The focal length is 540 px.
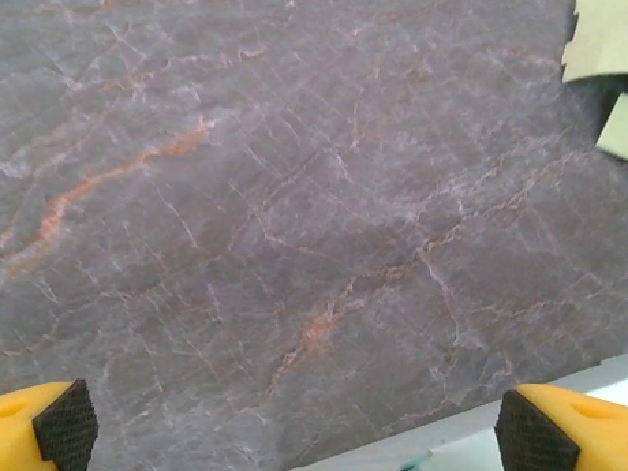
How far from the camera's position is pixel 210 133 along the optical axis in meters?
0.240

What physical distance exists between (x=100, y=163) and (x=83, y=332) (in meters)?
0.071

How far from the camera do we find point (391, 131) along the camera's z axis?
10.57 inches

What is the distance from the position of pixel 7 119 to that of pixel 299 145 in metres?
0.127

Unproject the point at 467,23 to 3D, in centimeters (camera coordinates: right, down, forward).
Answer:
(9.1, -12.6, 31.6)

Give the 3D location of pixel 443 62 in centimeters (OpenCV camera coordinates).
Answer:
(7.2, -9.7, 29.7)

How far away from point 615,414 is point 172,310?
6.28 inches

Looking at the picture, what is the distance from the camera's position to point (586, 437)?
0.240 ft

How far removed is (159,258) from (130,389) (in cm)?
5.1

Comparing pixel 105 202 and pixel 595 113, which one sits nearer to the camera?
pixel 105 202

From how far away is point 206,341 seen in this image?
205 mm

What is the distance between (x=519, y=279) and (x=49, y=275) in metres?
0.203

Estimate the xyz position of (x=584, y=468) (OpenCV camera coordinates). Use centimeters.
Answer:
(3.5, 3.0, 7.1)

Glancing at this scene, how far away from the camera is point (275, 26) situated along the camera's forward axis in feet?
0.904

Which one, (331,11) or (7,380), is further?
(331,11)

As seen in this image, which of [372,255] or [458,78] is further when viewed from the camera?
[458,78]

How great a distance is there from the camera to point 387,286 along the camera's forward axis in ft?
0.769

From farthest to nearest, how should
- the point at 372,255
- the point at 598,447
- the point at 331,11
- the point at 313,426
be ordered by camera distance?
the point at 331,11, the point at 372,255, the point at 313,426, the point at 598,447

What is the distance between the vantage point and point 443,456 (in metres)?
0.107

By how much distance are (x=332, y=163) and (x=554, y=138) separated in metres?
0.133

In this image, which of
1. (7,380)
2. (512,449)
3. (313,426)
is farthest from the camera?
(313,426)

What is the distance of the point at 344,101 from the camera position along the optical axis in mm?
268

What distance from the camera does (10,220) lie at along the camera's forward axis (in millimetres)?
202
